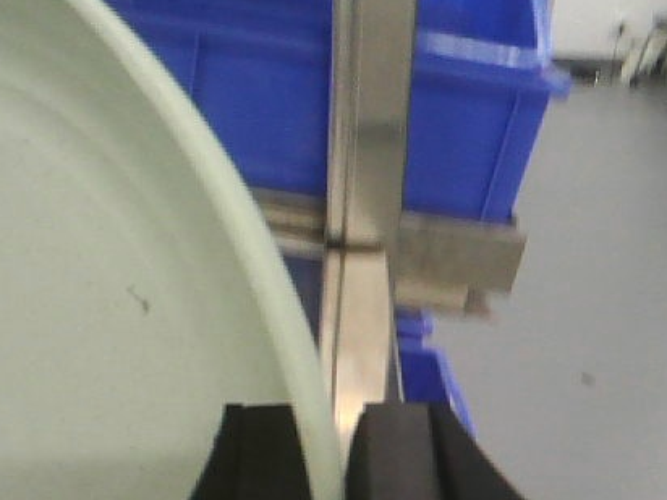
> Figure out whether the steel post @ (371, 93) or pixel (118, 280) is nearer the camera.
pixel (118, 280)
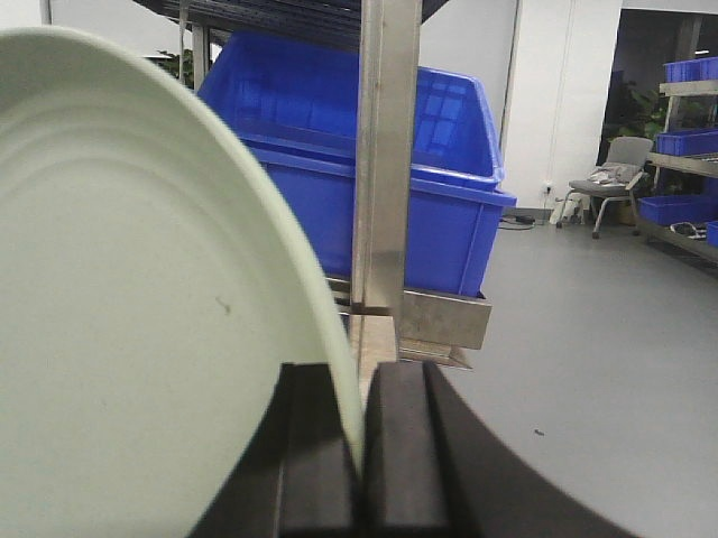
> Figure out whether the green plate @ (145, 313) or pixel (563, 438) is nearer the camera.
the green plate @ (145, 313)
